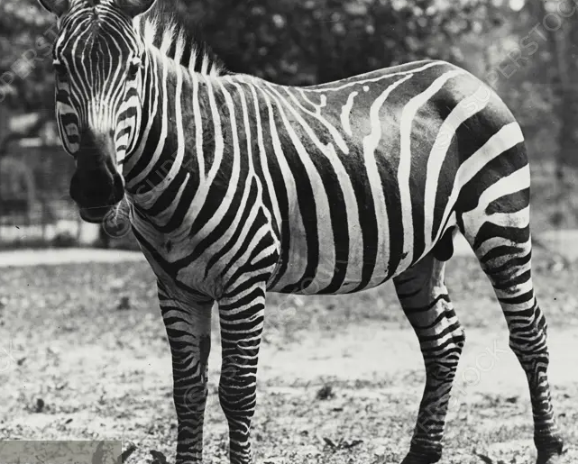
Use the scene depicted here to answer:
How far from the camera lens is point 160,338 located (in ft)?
33.1

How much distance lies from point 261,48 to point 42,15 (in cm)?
491

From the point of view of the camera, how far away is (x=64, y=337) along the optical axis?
33.2 ft

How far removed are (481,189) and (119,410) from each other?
3.11 meters

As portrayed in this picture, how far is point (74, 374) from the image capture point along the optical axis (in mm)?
8612

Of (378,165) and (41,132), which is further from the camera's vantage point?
(41,132)

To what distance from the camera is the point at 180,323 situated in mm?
5018

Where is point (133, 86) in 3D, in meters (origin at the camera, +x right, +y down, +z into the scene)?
(-0.63, -0.59, 4.48)

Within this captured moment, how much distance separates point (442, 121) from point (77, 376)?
4.11 metres

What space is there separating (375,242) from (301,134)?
642 mm

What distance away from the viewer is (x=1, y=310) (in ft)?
37.1

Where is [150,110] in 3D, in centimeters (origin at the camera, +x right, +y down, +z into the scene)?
(-59, -51, 464)

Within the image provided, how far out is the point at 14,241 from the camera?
1741 centimetres

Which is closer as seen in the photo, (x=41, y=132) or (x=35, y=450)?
(x=35, y=450)

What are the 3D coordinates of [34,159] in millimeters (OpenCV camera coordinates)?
(-4125, -1170, 17754)

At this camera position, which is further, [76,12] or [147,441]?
[147,441]

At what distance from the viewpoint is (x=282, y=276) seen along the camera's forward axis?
518cm

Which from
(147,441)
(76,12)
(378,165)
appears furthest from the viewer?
(147,441)

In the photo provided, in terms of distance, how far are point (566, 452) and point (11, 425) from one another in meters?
3.43

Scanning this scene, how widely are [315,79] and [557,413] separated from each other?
8.25 meters

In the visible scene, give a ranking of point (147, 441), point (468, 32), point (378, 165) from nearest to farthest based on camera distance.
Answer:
point (378, 165)
point (147, 441)
point (468, 32)

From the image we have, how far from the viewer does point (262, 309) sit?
4.92m

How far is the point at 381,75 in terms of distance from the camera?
5860 mm
